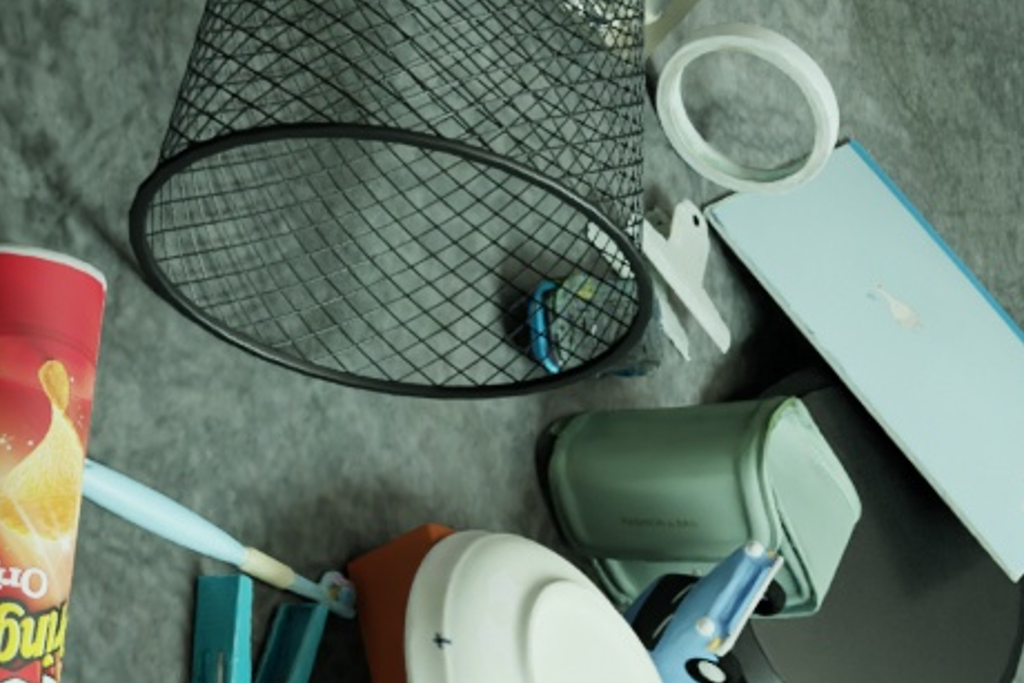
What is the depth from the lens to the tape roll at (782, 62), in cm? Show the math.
Edges: (655, 108), (839, 108)
Physical size across the view ≈ 9.1 cm
Size in pixels = 839 - 655 = 184 px
Focal length ≈ 2040 px
Depth = focal length * physical size / size in pixels = 2040 * 9.1 / 184 = 100.9 cm
